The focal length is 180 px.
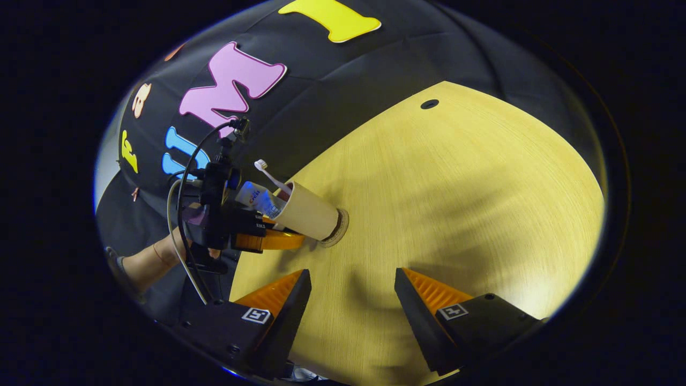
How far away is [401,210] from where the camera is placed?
228 millimetres

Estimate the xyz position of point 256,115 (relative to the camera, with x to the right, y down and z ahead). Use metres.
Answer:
(-0.279, -0.298, 0.438)

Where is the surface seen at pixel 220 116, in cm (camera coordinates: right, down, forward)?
(-40.7, -30.6, 39.5)

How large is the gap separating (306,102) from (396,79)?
290mm

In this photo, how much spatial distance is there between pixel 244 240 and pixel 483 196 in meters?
0.35

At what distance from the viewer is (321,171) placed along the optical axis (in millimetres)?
515

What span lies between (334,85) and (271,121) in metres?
0.24

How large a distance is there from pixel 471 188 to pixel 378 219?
0.14 m

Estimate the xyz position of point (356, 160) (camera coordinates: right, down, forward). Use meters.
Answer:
(0.030, -0.105, 0.408)

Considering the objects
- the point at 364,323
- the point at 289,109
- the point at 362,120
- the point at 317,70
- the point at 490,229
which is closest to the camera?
the point at 490,229

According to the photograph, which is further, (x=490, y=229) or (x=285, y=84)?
(x=285, y=84)

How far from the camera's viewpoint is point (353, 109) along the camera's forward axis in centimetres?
48.2

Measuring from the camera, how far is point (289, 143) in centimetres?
56.2

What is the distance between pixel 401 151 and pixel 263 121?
441 millimetres

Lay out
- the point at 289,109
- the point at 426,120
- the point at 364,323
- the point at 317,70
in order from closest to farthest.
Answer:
the point at 364,323 < the point at 426,120 < the point at 317,70 < the point at 289,109

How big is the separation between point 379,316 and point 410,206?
0.538 feet

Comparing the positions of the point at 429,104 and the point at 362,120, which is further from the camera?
the point at 362,120

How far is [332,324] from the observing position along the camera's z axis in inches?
6.91

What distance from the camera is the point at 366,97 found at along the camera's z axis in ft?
1.47

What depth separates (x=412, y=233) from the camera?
193 millimetres

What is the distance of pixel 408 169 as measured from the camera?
0.27 metres

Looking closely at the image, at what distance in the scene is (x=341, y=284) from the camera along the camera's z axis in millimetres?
215

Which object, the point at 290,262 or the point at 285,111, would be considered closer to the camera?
the point at 290,262
